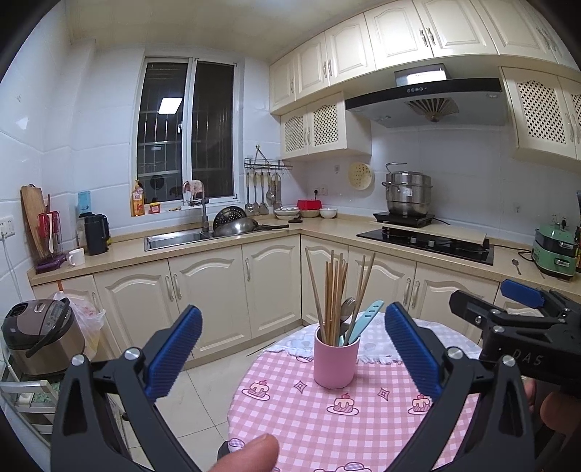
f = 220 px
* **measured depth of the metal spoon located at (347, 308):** 394 mm
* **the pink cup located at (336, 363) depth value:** 336 mm
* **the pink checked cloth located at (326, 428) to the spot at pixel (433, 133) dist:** 1602 mm
